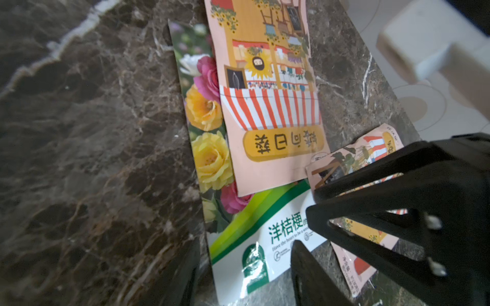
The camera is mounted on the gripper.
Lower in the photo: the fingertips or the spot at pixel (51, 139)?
The fingertips.
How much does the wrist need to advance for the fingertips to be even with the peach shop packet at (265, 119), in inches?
2.8 in.
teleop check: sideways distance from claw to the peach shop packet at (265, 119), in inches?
Right 0.7 in.
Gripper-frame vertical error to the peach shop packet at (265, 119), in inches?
Up 1.9 in.
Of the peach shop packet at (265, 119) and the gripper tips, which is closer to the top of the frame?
The peach shop packet at (265, 119).
